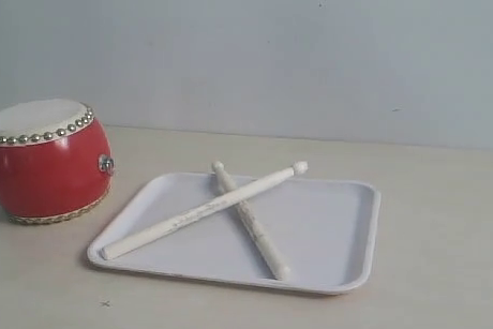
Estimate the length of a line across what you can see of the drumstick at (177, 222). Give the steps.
Real size ≈ 23.3 cm
Edge pixels: (101, 256), (306, 166)
Size in the image = √((306 - 101)² + (256 - 166)²) = 224 px
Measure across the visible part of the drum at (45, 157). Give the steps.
Real size ≈ 14.4 cm
Edge pixels: (31, 102), (61, 221)
Size in the image = √((61 - 31)² + (221 - 102)²) = 123 px
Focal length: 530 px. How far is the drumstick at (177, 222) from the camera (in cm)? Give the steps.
Distance = focal length × real size / size in the image = 530 × 23.3 / 224 = 55.1 cm
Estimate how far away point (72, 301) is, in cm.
46.7
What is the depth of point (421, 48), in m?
0.596
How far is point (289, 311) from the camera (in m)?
0.425
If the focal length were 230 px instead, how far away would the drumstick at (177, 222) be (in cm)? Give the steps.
Distance = focal length × real size / size in the image = 230 × 23.3 / 224 = 23.9 cm
